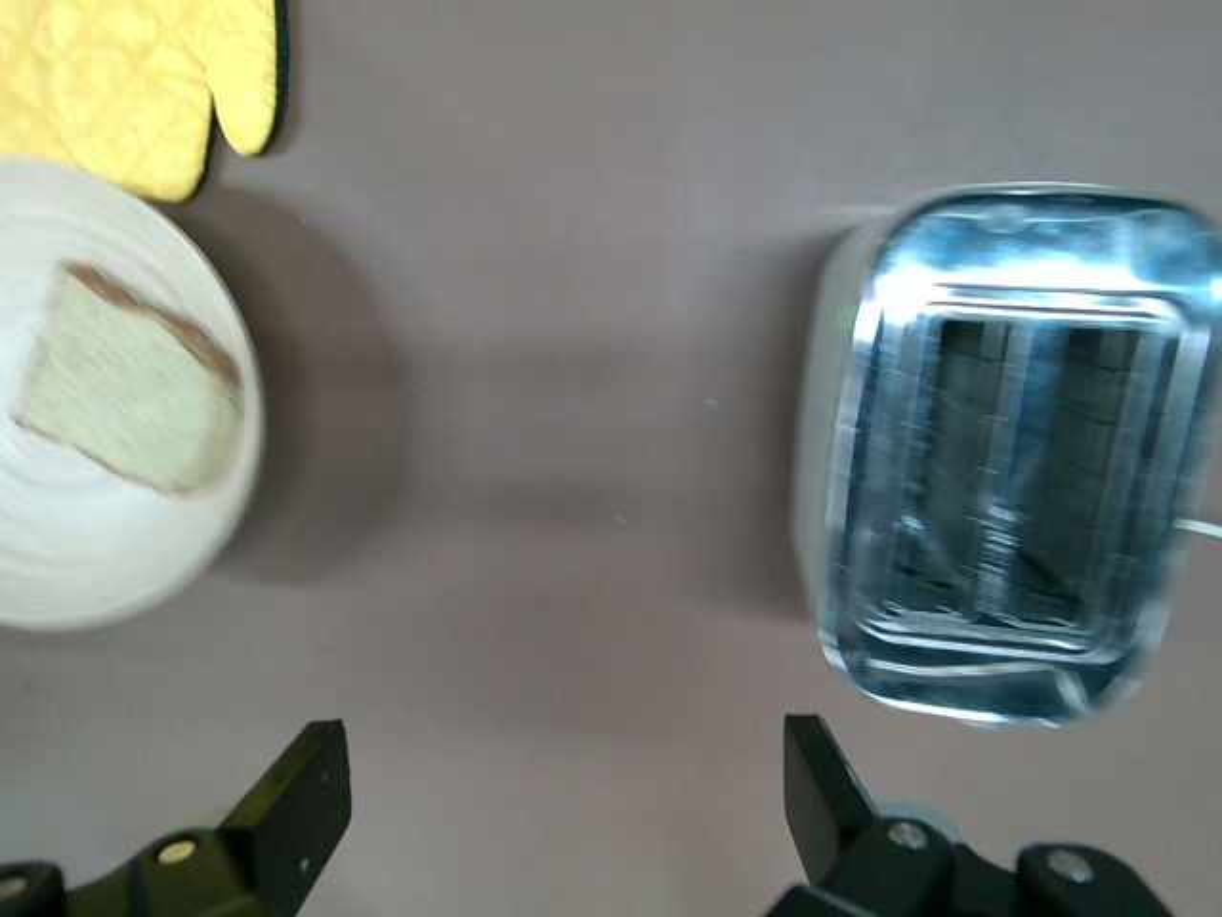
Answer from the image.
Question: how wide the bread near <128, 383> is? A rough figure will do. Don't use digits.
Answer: Sixteen centimetres

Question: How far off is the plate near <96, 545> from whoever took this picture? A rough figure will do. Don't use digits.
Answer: Fifty-six centimetres

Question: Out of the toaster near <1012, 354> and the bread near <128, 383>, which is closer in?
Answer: The toaster

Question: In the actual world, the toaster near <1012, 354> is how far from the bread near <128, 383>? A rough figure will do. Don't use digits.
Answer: Fifty-seven centimetres

